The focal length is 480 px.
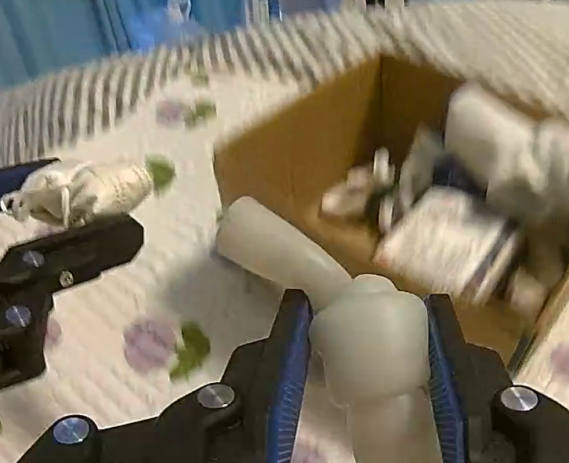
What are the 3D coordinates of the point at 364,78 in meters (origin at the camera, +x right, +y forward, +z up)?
(0.063, 0.376, 0.124)

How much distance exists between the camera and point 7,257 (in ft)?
0.424

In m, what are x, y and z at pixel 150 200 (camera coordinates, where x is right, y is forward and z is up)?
(-0.124, 0.433, 0.026)

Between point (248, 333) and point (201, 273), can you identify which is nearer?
point (248, 333)

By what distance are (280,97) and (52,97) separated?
299 mm

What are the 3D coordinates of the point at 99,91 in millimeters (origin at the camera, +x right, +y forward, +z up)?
(-226, 532, 159)

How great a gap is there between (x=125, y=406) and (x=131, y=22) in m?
2.210

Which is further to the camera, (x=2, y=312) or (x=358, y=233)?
(x=358, y=233)

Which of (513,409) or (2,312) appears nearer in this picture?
(513,409)

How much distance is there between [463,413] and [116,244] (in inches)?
5.01

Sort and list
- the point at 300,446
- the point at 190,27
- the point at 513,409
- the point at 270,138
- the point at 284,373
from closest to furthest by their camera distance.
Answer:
1. the point at 513,409
2. the point at 284,373
3. the point at 300,446
4. the point at 270,138
5. the point at 190,27

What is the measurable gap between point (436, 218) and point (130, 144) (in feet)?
1.062

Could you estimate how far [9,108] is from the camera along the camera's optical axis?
633 millimetres

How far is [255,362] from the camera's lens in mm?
96

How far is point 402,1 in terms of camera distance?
1.683 m

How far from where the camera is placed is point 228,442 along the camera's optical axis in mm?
77

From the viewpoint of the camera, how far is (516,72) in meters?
0.495

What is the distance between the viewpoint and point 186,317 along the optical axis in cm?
35.5

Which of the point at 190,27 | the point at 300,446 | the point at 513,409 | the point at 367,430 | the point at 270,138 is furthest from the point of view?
the point at 190,27

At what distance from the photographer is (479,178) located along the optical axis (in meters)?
0.316

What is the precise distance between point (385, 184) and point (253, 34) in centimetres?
37.8

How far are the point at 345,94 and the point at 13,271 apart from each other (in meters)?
0.301

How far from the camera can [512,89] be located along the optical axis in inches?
18.72
